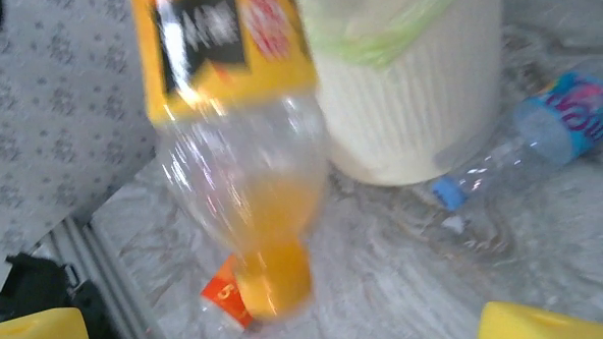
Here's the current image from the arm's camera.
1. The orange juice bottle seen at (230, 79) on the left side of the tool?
Yes.
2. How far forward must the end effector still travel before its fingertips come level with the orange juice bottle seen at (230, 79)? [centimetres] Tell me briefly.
About 5.3 cm.
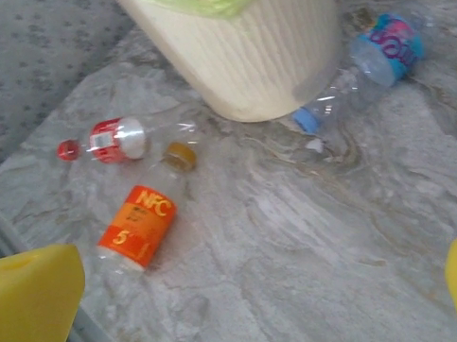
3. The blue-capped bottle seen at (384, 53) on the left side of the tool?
No.
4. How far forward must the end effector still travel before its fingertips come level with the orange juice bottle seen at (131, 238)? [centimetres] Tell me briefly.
About 22.5 cm.
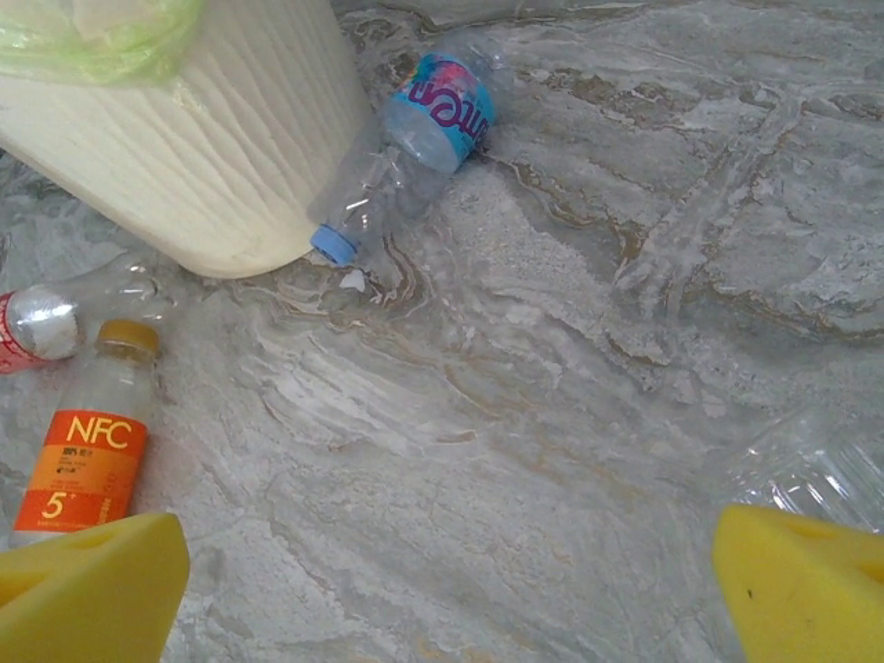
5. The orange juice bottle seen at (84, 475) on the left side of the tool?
Yes.
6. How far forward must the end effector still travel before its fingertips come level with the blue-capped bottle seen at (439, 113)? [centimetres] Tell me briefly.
About 33.6 cm.
